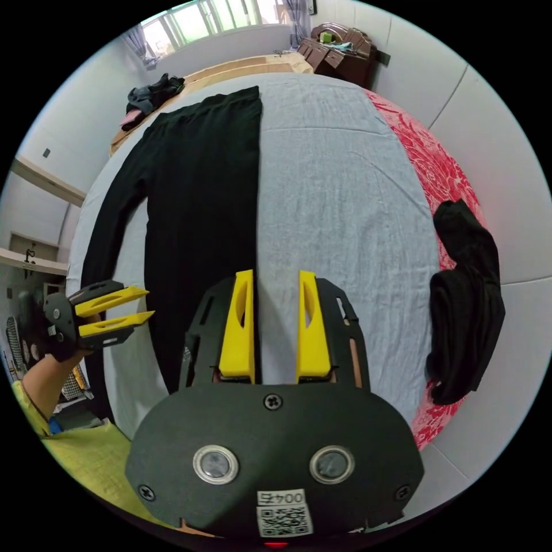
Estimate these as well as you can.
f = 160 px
Q: Based on this photo, what's the distance between the point at 302,239 and the point at 374,231 (inches)? Answer in JSON.
A: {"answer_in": 3.3}
Q: camera to the point at 248,187 distance pls
[inches] Answer in JSON.
A: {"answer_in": 7.2}
Q: Please estimate how far the point at 279,241 lies from the point at 410,319. [inches] Answer in JSON.
A: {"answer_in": 6.9}
Q: What's the depth of the point at 410,319 in this frame (inches)? Answer in JSON.
A: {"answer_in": 5.5}
Q: distance from the point at 248,187 to the point at 371,361 (inches)? Answer in JSON.
A: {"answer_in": 10.0}
Q: Are the camera and the point at 371,361 separated by more than 10 inches? Answer in JSON.
A: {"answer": false}
Q: What depth would a depth sensor at the camera report for the point at 279,241 (inches)? Answer in JSON.
A: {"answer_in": 6.7}
